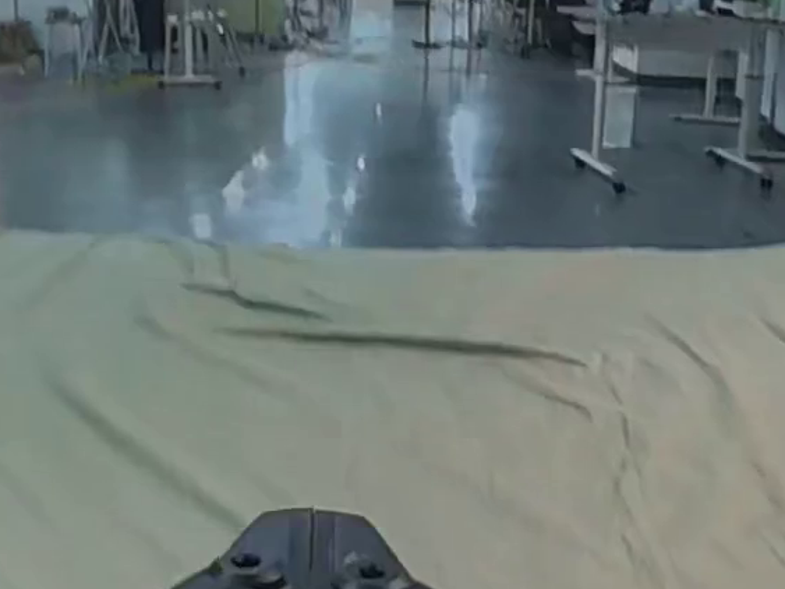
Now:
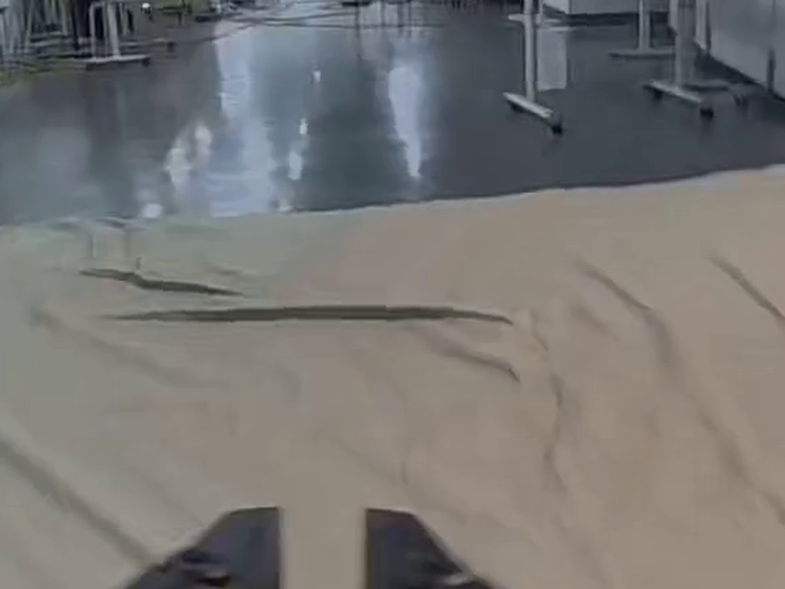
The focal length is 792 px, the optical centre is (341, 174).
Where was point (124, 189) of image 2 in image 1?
[183, 208]
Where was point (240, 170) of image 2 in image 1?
[295, 201]
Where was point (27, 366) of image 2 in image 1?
[137, 366]
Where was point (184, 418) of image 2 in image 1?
[289, 425]
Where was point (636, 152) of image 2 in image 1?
[694, 218]
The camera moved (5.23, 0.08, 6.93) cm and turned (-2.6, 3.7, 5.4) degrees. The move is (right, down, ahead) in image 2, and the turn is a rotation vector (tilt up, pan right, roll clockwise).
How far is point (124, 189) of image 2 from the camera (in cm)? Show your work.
Match in image 1: (183, 208)
Lens distortion: small
With the camera's turn undone = (183, 208) rotated by (2.6, -3.7, -5.4) degrees = (132, 190)
Disparity in x = 132 - 124 = 8 px, too small to triangulate
Estimated depth ~ 291.4 cm
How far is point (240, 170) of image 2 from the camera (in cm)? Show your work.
Match in image 1: (295, 201)
Lens distortion: small
With the camera's turn undone = (295, 201) rotated by (2.6, -3.7, -5.4) degrees = (245, 172)
Disparity in x = 245 - 240 = 5 px, too small to triangulate
Estimated depth ~ 299.9 cm
